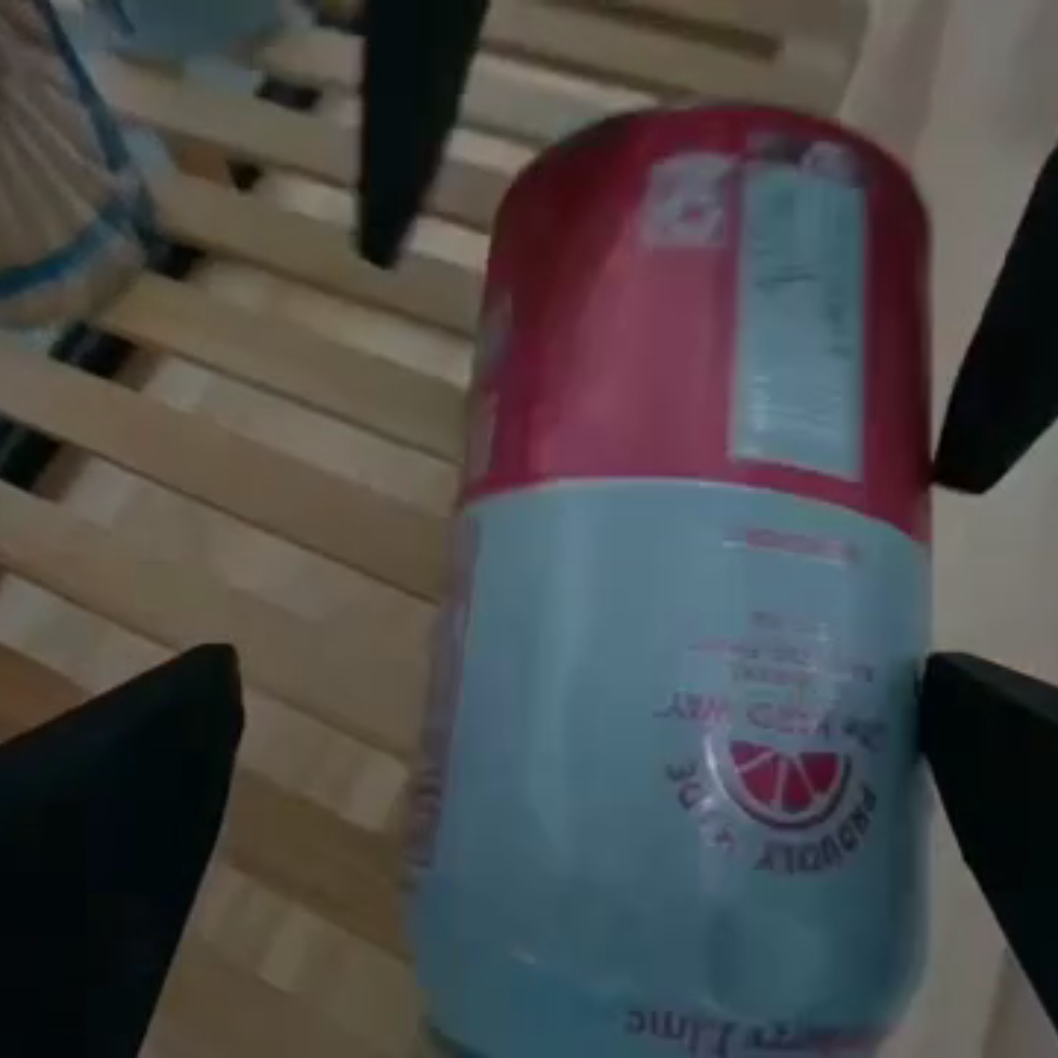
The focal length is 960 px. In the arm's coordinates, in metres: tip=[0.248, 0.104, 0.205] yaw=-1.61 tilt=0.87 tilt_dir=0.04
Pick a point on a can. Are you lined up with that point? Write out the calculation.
Can: at (703, 530)
Where the gripper would land if lowered vertically: (605, 703)
Offset right in the picture ≈ 0.011 m
Offset up in the picture ≈ 0.012 m
Picture right, in the arm's axes = (cos(yaw), sin(yaw)) = (cos(-1.61), sin(-1.61)) = (-0.039, -0.999)
Picture up, in the arm's axes = (-sin(yaw), cos(yaw)) = (0.999, -0.039)
Move = offset right * picture right + offset up * picture up = 0.011 * (-0.039, -0.999) + 0.012 * (0.999, -0.039) = (0.012, -0.011) m
Target = tip + move = (0.248, 0.104) + (0.012, -0.011) = (0.260, 0.093) m
Length of the move = sqrt(0.012^2 + (-0.011)^2) = 0.016 m
Lined up (within 0.02 m)? 0.016 < 0.02, so yes
